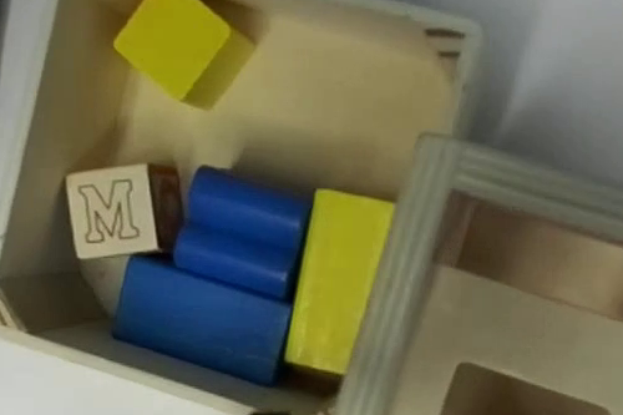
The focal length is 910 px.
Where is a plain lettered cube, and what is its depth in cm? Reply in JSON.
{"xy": [122, 198], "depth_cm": 31.2}
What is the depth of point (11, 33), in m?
0.347
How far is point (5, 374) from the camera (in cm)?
36.3
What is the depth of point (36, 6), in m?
0.344
